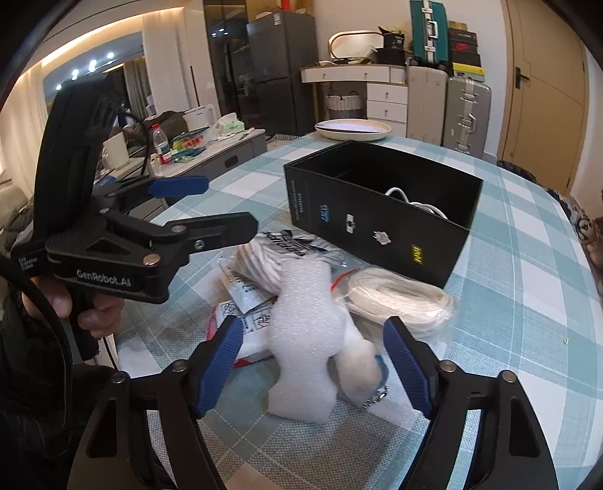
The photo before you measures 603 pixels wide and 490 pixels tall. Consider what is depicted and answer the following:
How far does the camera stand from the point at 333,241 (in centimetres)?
23.2

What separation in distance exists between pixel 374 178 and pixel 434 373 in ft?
0.87

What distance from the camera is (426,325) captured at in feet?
0.41

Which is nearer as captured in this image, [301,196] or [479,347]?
[479,347]

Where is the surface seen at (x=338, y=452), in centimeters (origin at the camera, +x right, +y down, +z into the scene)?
(1.6, 11.5, 10.4)

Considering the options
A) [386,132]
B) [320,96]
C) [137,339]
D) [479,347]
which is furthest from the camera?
[320,96]

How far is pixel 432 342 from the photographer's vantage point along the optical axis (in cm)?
15.1

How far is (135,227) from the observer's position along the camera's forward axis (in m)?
0.09

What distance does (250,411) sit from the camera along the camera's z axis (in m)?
0.13

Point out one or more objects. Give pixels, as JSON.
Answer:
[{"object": "small keychain", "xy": [375, 398]}]

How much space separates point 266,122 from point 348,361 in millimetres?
2700

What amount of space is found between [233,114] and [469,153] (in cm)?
165.3

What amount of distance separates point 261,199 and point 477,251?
11.37 inches

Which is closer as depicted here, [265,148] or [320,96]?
[265,148]

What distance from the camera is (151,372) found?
14.2 cm

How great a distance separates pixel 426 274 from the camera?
17.0 cm

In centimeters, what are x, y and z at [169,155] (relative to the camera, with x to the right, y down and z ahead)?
(-63.6, -46.9, 80.5)

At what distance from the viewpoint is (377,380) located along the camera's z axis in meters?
0.11
